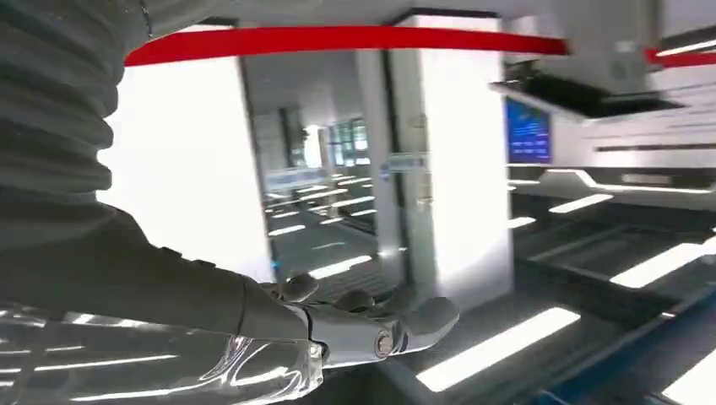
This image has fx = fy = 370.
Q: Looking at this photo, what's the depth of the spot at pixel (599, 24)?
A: About 92.7 centimetres
